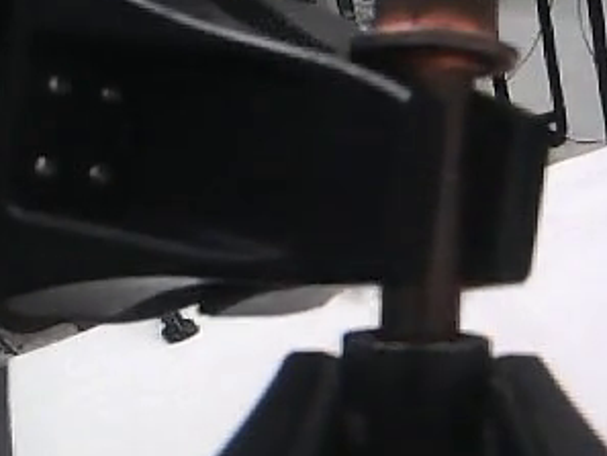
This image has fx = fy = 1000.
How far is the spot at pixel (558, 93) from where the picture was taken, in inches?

99in

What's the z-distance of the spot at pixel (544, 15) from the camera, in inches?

94in

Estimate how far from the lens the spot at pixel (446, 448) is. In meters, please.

0.11m

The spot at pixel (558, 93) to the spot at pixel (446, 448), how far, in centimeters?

252cm

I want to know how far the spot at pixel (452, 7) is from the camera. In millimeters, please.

113mm

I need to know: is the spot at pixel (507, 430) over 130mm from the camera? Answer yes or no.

No

